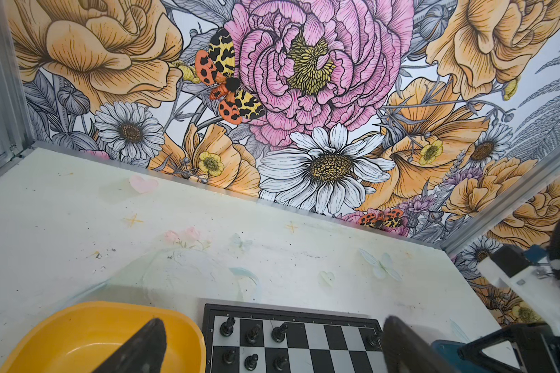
left/right distance from the fingertips to the yellow tray seen at (70, 344)
Roughly is fine.
=> 22 centimetres left
how far do I still have to push forward to be even with the yellow tray seen at (70, 344)
Roughly is fine.
=> 10 centimetres
Am I supposed to move up or down in my camera frame to point at the yellow tray seen at (70, 344)?
=> Down
